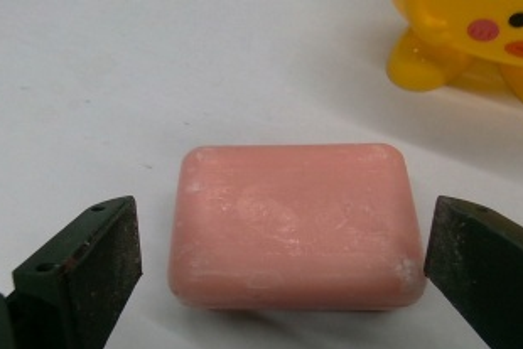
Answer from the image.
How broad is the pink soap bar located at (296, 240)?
About 5.2 centimeters across.

